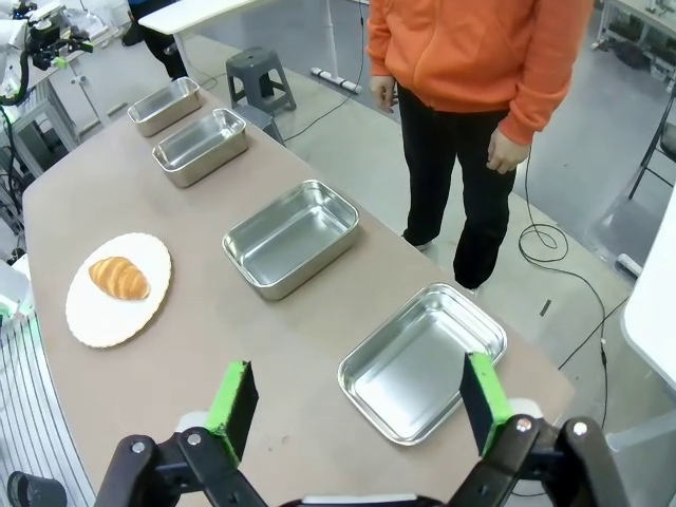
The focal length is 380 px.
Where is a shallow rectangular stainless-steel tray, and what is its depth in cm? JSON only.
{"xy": [402, 375], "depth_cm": 45.4}
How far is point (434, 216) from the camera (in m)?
1.406
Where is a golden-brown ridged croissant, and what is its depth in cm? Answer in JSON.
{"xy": [113, 275], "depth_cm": 54.9}
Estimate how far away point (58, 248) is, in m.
0.654
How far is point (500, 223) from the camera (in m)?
1.111
